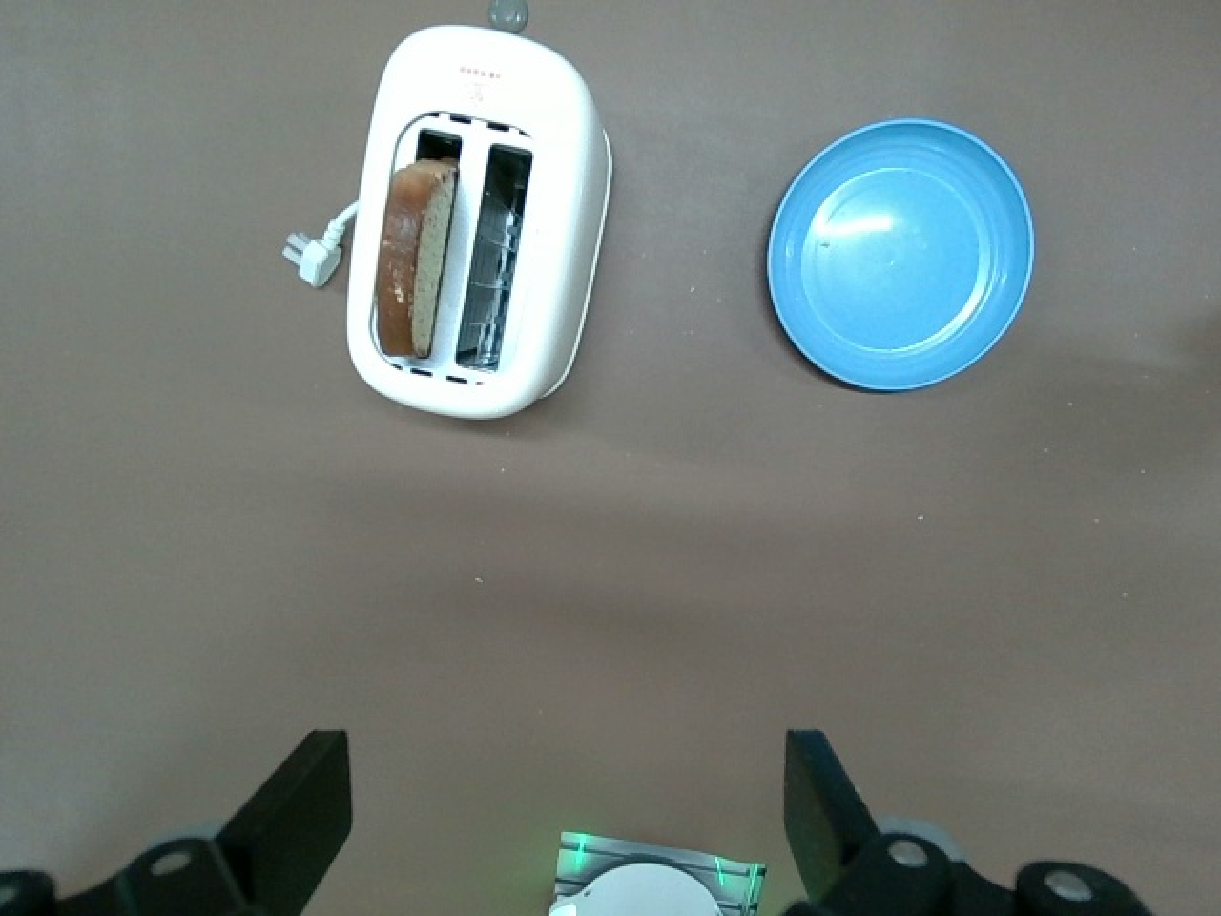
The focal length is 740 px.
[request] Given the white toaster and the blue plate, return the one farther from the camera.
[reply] It's the blue plate.
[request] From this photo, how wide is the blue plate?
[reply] My estimate is 19.9 cm.
